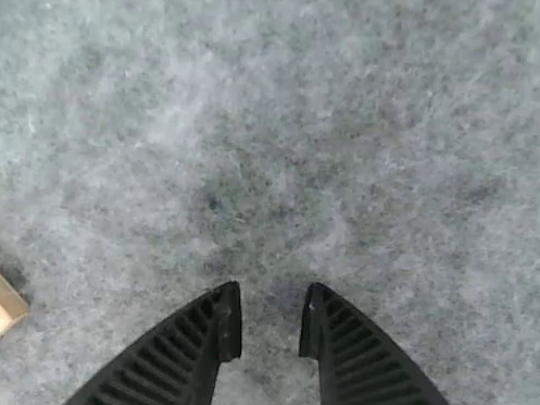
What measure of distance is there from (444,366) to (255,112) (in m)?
0.083

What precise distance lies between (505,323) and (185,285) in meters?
0.085

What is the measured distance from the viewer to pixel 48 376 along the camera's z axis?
0.133m

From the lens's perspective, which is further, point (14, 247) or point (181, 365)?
point (14, 247)

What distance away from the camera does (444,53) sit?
0.123m

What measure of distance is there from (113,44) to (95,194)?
38 millimetres

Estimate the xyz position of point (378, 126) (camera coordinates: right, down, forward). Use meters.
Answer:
(0.027, -0.019, 0.125)

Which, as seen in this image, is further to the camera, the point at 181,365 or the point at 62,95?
the point at 62,95

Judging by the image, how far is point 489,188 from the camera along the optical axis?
0.415ft

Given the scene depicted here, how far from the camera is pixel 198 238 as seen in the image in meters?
0.128

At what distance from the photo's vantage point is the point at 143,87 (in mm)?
125

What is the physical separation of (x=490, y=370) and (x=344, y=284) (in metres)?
0.045

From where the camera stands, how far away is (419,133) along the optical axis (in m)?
0.125

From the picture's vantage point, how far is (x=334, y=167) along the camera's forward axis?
0.126 meters

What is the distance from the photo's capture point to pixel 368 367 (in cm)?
9.5

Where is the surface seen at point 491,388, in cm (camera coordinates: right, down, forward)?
(5.9, 5.0, 13.2)

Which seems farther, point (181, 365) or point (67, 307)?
point (67, 307)

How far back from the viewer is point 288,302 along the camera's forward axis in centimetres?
13.0

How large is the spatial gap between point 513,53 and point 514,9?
1.0cm

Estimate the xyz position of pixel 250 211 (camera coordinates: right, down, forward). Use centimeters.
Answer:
(-0.5, 0.2, 12.7)

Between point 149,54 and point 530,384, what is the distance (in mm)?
131
